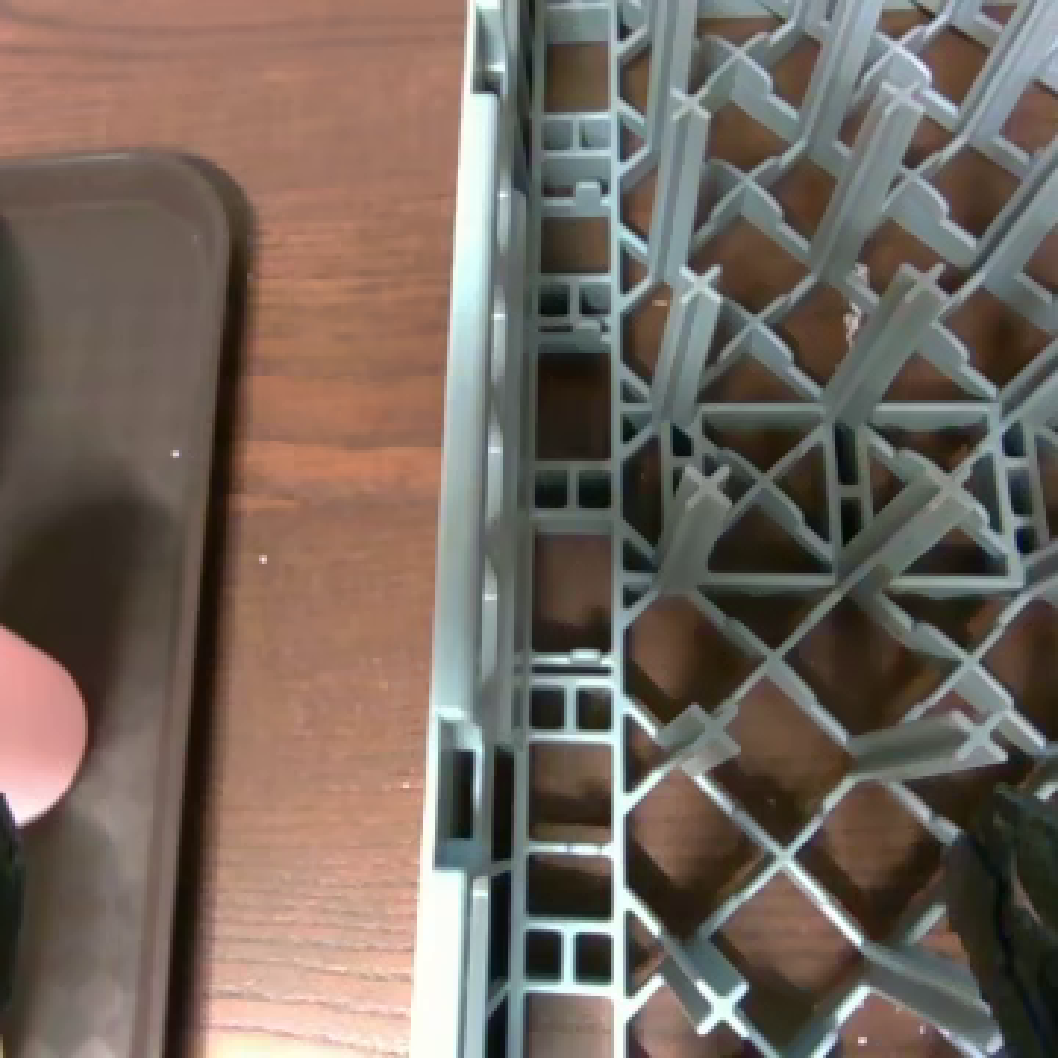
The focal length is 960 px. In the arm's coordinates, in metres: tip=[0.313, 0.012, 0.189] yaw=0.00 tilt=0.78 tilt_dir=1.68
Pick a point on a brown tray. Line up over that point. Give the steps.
Brown tray: pixel (66, 248)
Going straight down, the gripper lands at: (547, 868)
Error right in the picture ≈ -0.177 m
Error up in the picture ≈ 0.219 m
Picture right, in the arm's axes = (cos(yaw), sin(yaw)) = (cos(0.00), sin(0.00)) = (1.000, 0.000)
Picture up, in the arm's axes = (-sin(yaw), cos(yaw)) = (0.000, 1.000)
Move = error right × picture right + error up × picture up = -0.177 × (1.000, 0.000) + 0.219 × (0.000, 1.000) = (-0.177, 0.219) m
Target = tip + move = (0.313, 0.012) + (-0.177, 0.219) = (0.136, 0.231) m
Length of the move = √((-0.177)² + 0.219²) = 0.282 m
Lined up before moving (within 0.02 m)? 0.282 ≥ 0.02, so no
